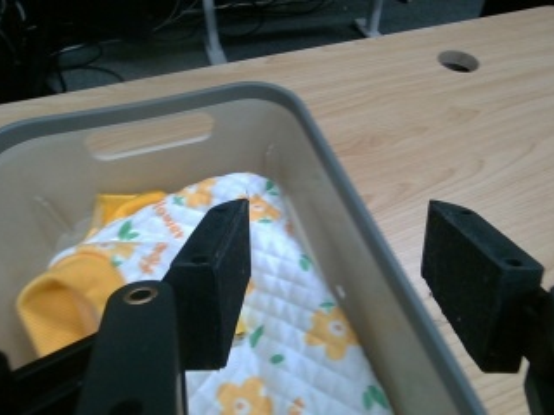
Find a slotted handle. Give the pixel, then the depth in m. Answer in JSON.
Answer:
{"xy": [151, 134], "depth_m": 0.280}

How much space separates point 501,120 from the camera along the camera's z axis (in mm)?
368

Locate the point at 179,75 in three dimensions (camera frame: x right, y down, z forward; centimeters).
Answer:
(-10.6, -14.5, 41.8)

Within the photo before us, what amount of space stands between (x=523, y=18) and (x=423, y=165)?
14.31 inches

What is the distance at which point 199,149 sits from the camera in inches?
10.89

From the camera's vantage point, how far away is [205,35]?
1.593m

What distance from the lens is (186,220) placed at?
248 millimetres

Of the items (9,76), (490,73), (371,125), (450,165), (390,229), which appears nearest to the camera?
(390,229)

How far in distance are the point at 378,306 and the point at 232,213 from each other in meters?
0.120

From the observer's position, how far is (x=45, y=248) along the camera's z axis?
0.869 ft

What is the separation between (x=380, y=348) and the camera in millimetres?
193

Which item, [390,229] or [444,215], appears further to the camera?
[390,229]

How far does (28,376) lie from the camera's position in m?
0.063

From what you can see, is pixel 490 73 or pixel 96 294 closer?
pixel 96 294

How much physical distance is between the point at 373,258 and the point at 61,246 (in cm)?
22.0

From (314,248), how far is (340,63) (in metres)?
0.265

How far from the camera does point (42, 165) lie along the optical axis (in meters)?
0.245

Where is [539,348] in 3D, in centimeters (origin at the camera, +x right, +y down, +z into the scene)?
(4.8, 2.6, 6.6)
